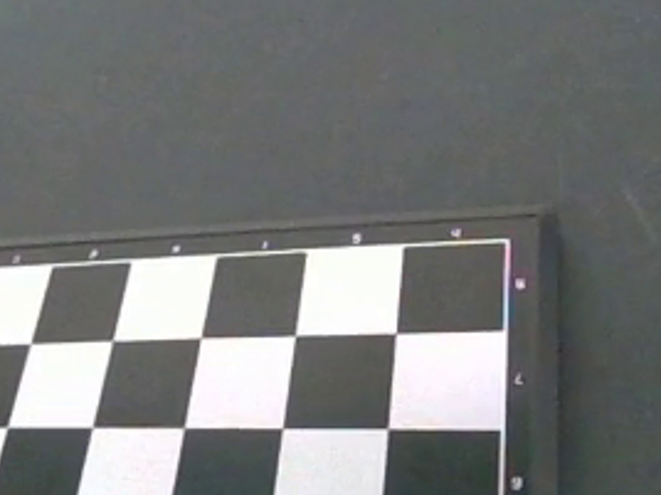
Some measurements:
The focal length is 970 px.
Point (1, 205) has a depth from the camera of 387 millimetres.
The estimated distance from point (250, 286) to point (469, 247) is 71 millimetres.
A straight line from point (605, 163) to point (647, 414) would be 92 millimetres long.
In this image, the depth of point (250, 286) is roughly 314 millimetres.
The z-distance from the camera to point (469, 247) is 304 millimetres.
The distance between the camera and point (504, 144) comes out to 344 millimetres.
The direct distance between point (504, 144) and point (543, 259) works out to 62 millimetres.
